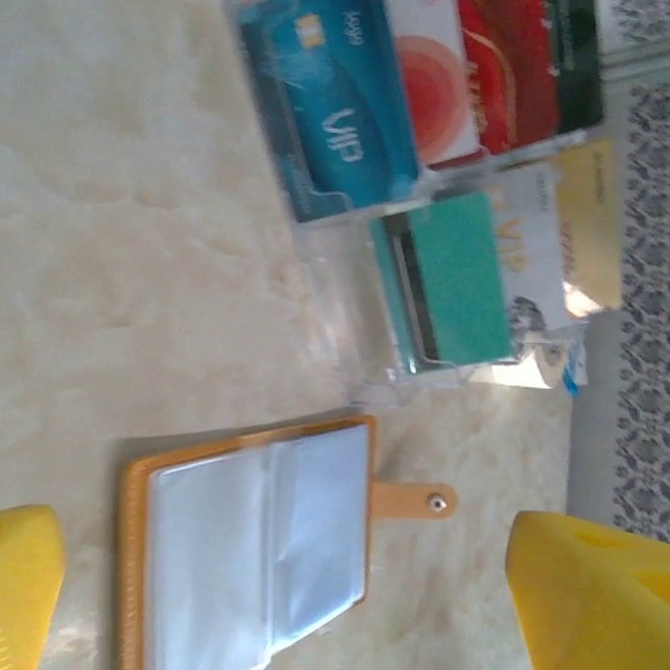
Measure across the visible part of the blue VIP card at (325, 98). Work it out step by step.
Physical size ≈ 5.9 cm
Edge pixels: (260, 114), (400, 81)
Size in the image = √((400 − 260)² + (114 − 81)²) = 144 px
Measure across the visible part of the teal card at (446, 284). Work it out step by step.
Physical size ≈ 5.4 cm
Edge pixels: (386, 297), (499, 273)
Size in the image = √((499 − 386)² + (297 − 273)²) = 116 px
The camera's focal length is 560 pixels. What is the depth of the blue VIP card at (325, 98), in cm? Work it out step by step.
Distance = focal length × physical size ÷ size in the image = 560 × 5.9 ÷ 144 = 22.9 cm
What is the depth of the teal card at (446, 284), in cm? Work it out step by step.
Distance = focal length × physical size ÷ size in the image = 560 × 5.4 ÷ 116 = 26.1 cm
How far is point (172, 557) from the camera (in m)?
0.202
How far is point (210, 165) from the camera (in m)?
0.222
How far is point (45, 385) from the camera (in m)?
0.173
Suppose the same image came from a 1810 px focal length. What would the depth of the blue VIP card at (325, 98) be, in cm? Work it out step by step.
Distance = focal length × physical size ÷ size in the image = 1810 × 5.9 ÷ 144 = 74.2 cm
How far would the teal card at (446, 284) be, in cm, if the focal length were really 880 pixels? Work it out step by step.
Distance = focal length × physical size ÷ size in the image = 880 × 5.4 ÷ 116 = 41.0 cm
